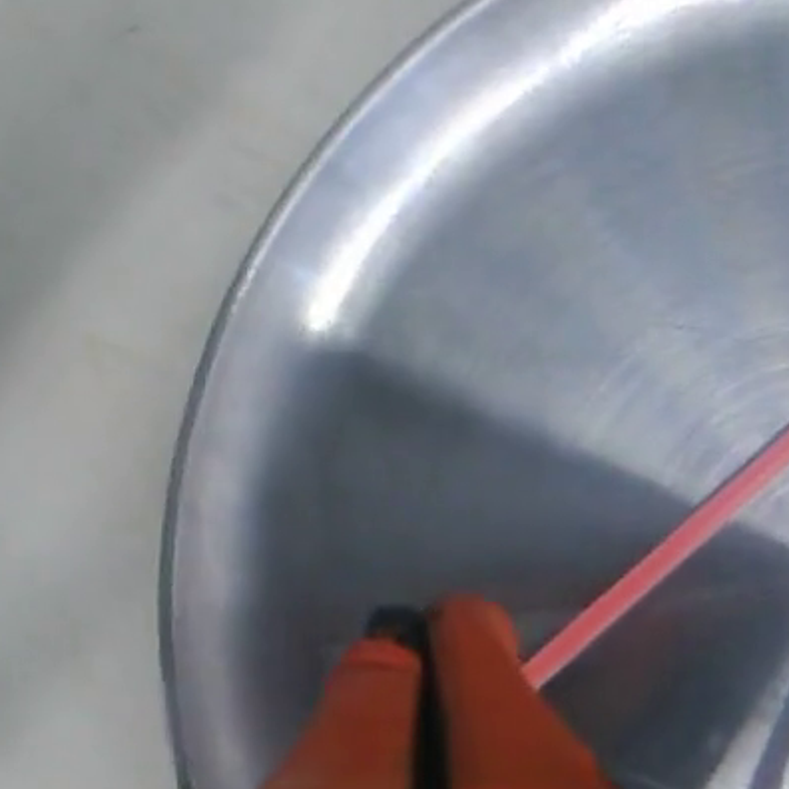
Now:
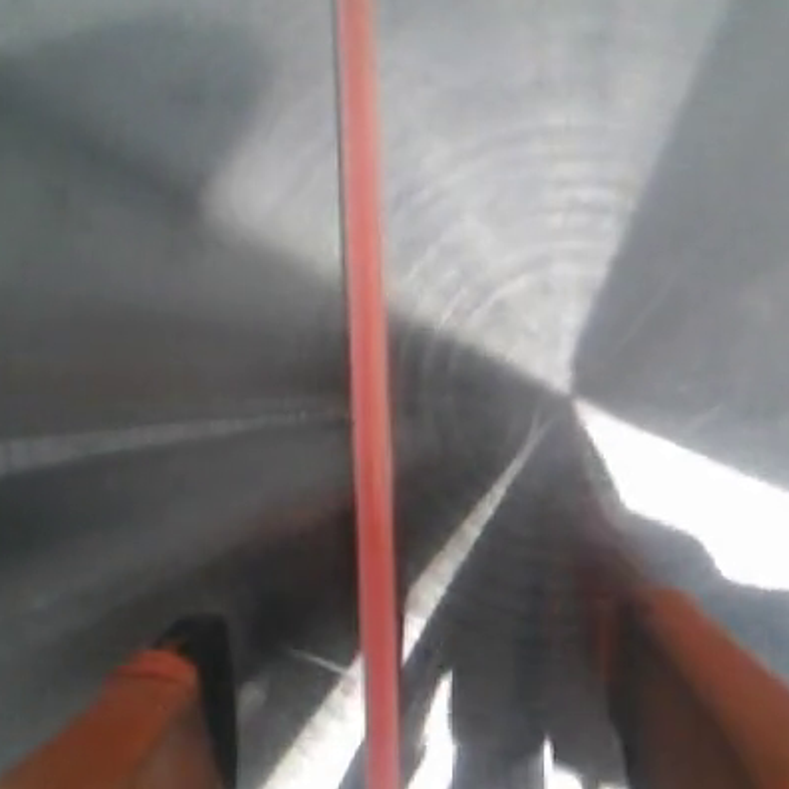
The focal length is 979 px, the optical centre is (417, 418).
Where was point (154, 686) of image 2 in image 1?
on the gripper
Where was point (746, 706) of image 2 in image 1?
on the gripper
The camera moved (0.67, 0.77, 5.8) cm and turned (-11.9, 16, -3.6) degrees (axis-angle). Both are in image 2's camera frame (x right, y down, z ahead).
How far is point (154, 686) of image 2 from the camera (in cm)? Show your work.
Match in image 1: it moves with the camera, so can't triangulate
Depth ≈ 9.6 cm
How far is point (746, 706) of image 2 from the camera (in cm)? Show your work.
Match in image 1: it moves with the camera, so can't triangulate
Depth ≈ 8.9 cm
